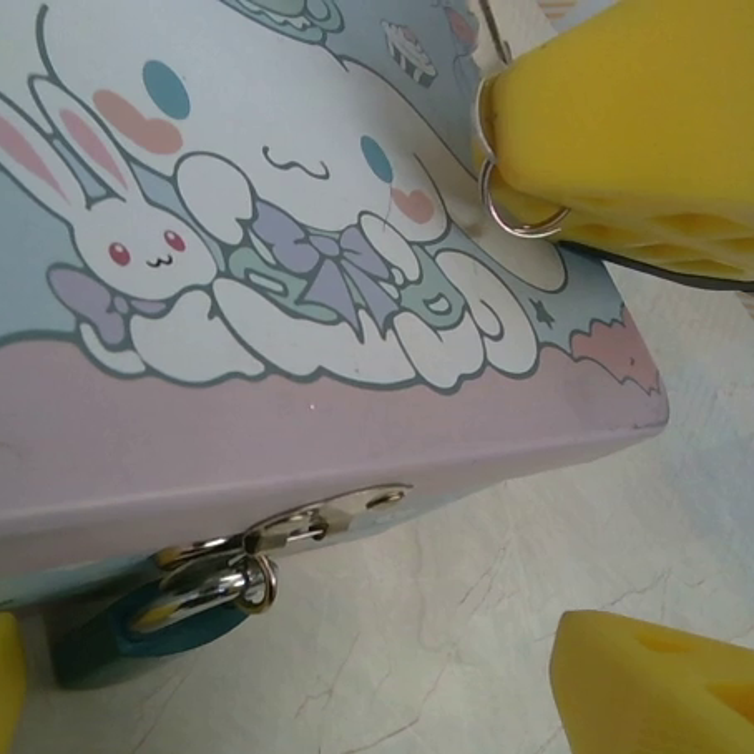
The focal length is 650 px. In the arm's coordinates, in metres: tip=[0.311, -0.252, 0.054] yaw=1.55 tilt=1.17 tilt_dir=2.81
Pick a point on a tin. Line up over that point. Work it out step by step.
Tin: pixel (259, 416)
Spot straight below the gripper: (164, 692)
Error right in the picture ≈ -0.030 m (measured parallel to the ground, though from here the point appears right of the landing spot)
Error up in the picture ≈ 0.007 m
Picture right, in the arm's axes = (cos(yaw), sin(yaw)) = (cos(1.55), sin(1.55)) = (0.021, 1.000)
Picture up, in the arm's axes = (-sin(yaw), cos(yaw)) = (-1.000, 0.021)
Move = error right × picture right + error up × picture up = -0.030 × (0.021, 1.000) + 0.007 × (-1.000, 0.021) = (-0.008, -0.030) m
Goal = tip + move = (0.311, -0.252) + (-0.008, -0.030) = (0.303, -0.282) m
Distance to move = √((-0.008)² + (-0.030)²) = 0.031 m
Lined up before the move (within 0.02 m)? 0.031 ≥ 0.02, so no
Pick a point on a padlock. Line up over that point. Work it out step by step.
Padlock: pixel (151, 618)
Spot straight below the gripper: (164, 692)
Error right in the picture ≈ -0.019 m
Error up in the picture ≈ 0.002 m
Picture right, in the arm's axes = (cos(yaw), sin(yaw)) = (cos(1.55), sin(1.55)) = (0.021, 1.000)
Picture up, in the arm's axes = (-sin(yaw), cos(yaw)) = (-1.000, 0.021)
Move = error right × picture right + error up × picture up = -0.019 × (0.021, 1.000) + 0.002 × (-1.000, 0.021) = (-0.002, -0.019) m
Goal = tip + move = (0.311, -0.252) + (-0.002, -0.019) = (0.309, -0.271) m
Distance to move = √((-0.002)² + (-0.019)²) = 0.019 m
Lined up before the move (within 0.02 m)? 0.019 < 0.02, so yes
